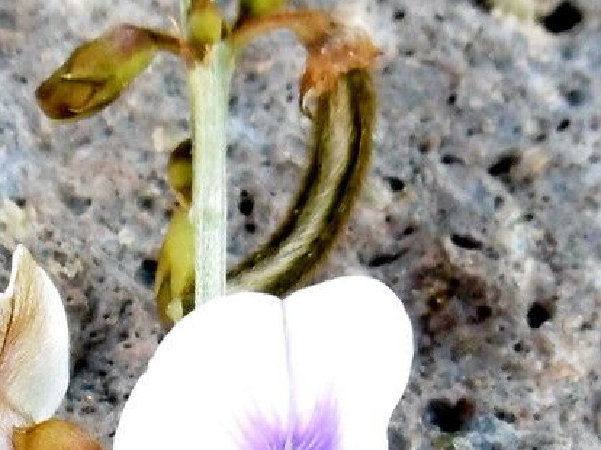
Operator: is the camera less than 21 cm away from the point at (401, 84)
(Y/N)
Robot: Y.
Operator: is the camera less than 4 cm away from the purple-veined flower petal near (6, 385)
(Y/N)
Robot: N.
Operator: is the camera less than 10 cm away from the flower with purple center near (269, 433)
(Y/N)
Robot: Y.
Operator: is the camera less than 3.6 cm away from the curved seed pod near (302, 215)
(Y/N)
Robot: N.
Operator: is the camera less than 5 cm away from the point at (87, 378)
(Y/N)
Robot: N.
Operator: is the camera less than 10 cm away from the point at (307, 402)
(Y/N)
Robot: Y.
